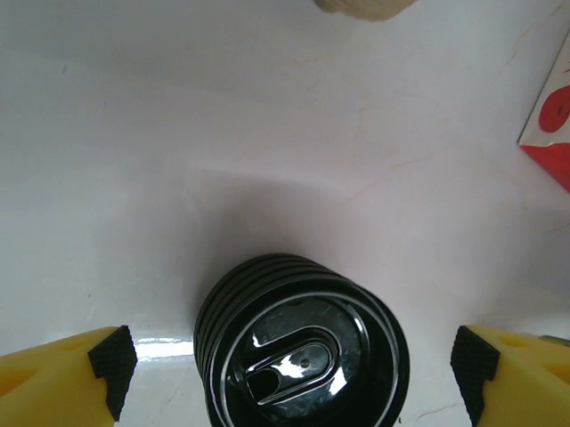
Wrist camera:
- Need the farther of point (57, 136) and point (518, 28) from the camera.
- point (518, 28)
- how far away is point (396, 354) from the camera in this shot
Roughly is fine.
- 16cm
- Give me the range from the camera to point (381, 345). Roughly is fine.
- 17cm
